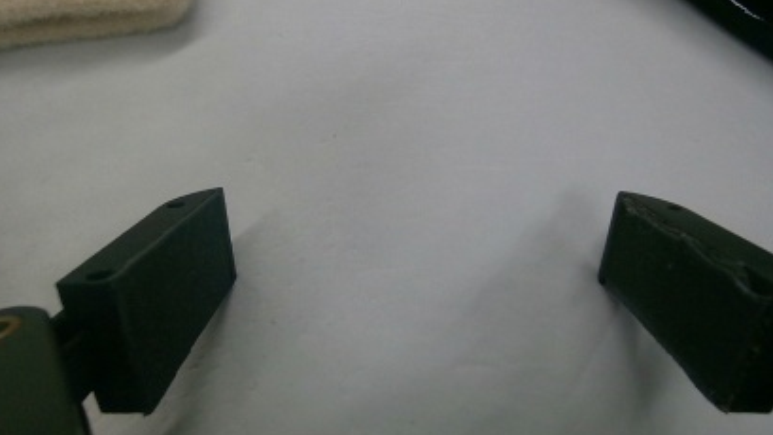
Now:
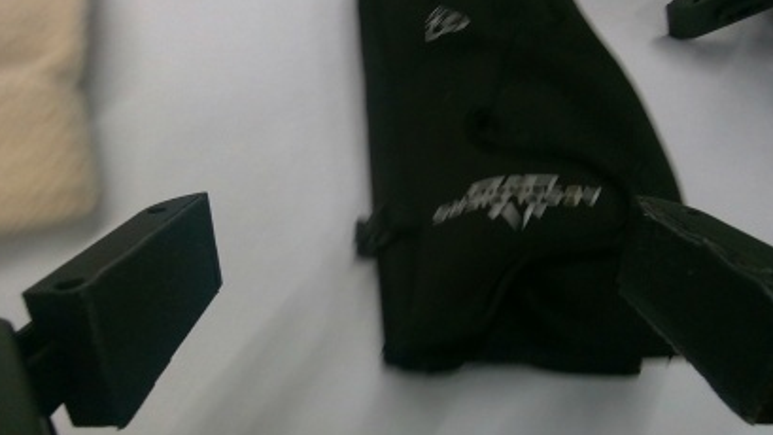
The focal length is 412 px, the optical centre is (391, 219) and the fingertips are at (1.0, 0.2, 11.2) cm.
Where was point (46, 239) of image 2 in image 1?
[132, 43]
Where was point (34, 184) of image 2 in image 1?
out of view
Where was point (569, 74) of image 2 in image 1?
out of view
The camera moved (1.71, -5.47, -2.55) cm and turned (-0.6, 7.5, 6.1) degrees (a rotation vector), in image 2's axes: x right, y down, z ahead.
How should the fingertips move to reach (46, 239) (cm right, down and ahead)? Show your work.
In image 1: (132, 43)
Lens distortion: small
Without the rotation = (132, 43) rotated by (0.6, -7.5, -6.1) degrees = (28, 54)
Shift in y = 54 − 239 = -185 px
Pixels from centre = 54 − 219 = -165 px
Depth = (focal length × move down − pixels from centre × move ahead) ÷ shift = (412 × (-5.47) − (-165) × (-2.55)) ÷ (-185) = (-2253.64 − 420.75) ÷ (-185) = -2674.39 ÷ (-185) = 14.5 cm
Right of the camera = (x − centre x) × depth ÷ focal length = (46 − 391) × 14.5 ÷ 412 = -12.1 cm
Down from the camera = (y − centre y) × depth ÷ focal length = (239 − 219) × 14.5 ÷ 412 = 0.7 cm
Offset = (right, down, depth) − fingertips = (-12.1, 0.7, 14.5) − (1.0, 0.2, 11.2) = (-13.1, 0.5, 3.3) cm
Is that point where the fingertips would close? no
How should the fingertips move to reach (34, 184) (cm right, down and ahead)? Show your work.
In image 1: out of view, so can't triangulate
Depth ≈ 12.8 cm
Right of the camera = (x − centre x) × depth ÷ focal length = (34 − 391) × 12.8 ÷ 412 = -11.1 cm
Down from the camera = (y − centre y) × depth ÷ focal length = (184 − 219) × 12.8 ÷ 412 = -1.1 cm
Offset = (right, down, depth) − fingertips = (-11.1, -1.1, 12.8) − (1.0, 0.2, 11.2) = (-12.1, -1.3, 1.6) cm
Is that point where the fingertips would close? no
